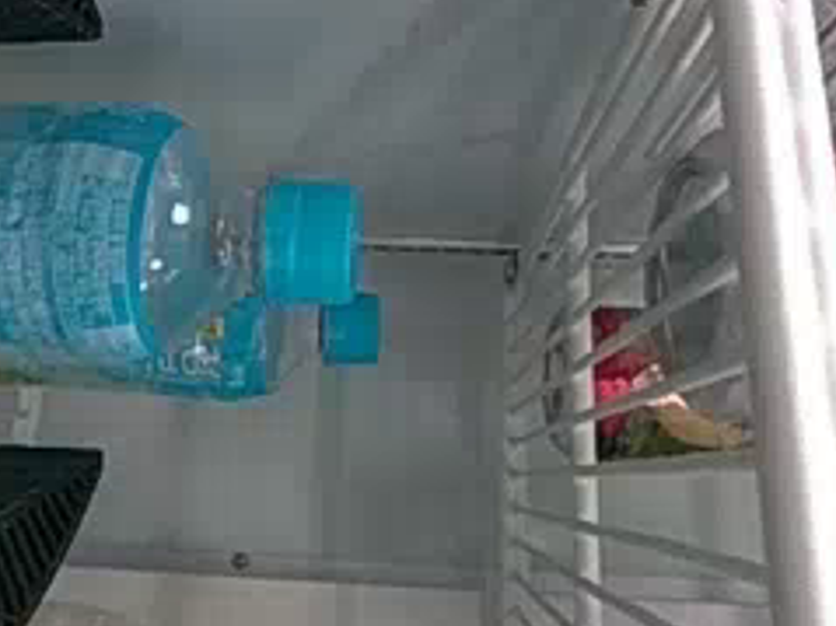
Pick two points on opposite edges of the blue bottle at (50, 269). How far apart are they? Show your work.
Actual span ≈ 5.9 cm
Endpoints: (50, 106), (50, 368)
Apparent span = 368 - 106 = 262 px
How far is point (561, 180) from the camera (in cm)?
32.2
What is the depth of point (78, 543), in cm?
44.7
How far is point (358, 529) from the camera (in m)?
0.44
